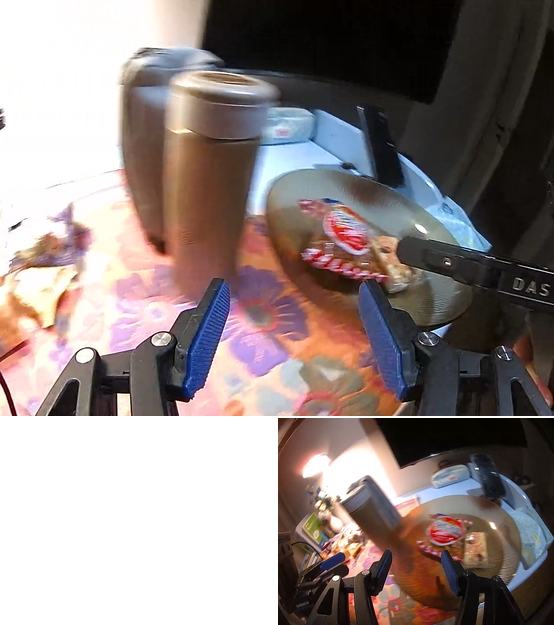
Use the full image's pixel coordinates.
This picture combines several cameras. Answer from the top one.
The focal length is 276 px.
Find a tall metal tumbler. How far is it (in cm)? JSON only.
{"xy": [208, 175], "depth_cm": 16.3}
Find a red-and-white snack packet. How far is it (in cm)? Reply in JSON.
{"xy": [344, 240], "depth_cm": 29.3}
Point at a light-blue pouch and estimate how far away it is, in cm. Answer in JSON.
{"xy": [288, 124], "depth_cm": 57.4}
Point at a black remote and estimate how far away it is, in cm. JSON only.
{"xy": [382, 148], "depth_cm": 45.5}
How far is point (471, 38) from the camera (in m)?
0.82
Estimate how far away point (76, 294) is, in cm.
20.8
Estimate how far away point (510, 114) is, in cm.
115.8
